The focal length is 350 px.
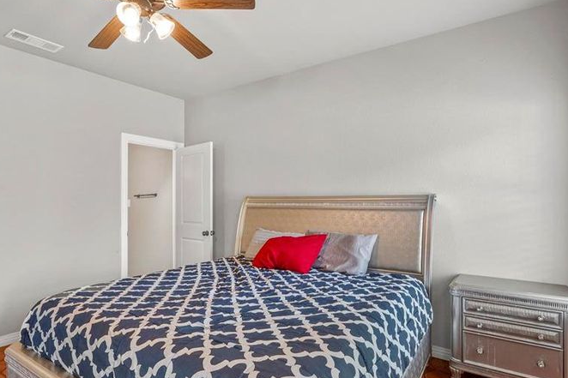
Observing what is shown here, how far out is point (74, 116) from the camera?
3.73 m

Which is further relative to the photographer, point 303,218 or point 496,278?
point 303,218

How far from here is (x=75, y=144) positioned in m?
3.73

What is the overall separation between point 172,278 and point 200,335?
121cm

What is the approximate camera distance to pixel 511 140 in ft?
9.27

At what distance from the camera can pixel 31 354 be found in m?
1.91

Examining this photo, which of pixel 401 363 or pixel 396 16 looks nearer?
pixel 401 363

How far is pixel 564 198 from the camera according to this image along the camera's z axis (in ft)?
8.65

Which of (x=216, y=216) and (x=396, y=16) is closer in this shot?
(x=396, y=16)

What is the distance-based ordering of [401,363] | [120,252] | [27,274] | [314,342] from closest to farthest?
[314,342]
[401,363]
[27,274]
[120,252]

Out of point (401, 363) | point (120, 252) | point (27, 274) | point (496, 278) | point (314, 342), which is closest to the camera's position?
point (314, 342)

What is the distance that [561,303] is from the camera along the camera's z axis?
7.55 feet

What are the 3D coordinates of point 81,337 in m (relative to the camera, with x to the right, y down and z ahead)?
(-0.99, 0.72, 1.65)

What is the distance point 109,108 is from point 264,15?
231 centimetres

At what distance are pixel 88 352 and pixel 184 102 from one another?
3.98m

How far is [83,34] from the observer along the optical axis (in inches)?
120

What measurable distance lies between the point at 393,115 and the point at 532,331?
6.48ft

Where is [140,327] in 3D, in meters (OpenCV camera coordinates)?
(-0.67, 0.65, 1.60)

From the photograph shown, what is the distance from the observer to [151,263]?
17.8 feet

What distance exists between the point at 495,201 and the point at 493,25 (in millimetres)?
1398

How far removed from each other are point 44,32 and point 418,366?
13.0 ft

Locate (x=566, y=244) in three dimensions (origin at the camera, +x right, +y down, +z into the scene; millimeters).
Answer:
(1994, 399, 2616)

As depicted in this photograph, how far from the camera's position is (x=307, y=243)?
3056 mm
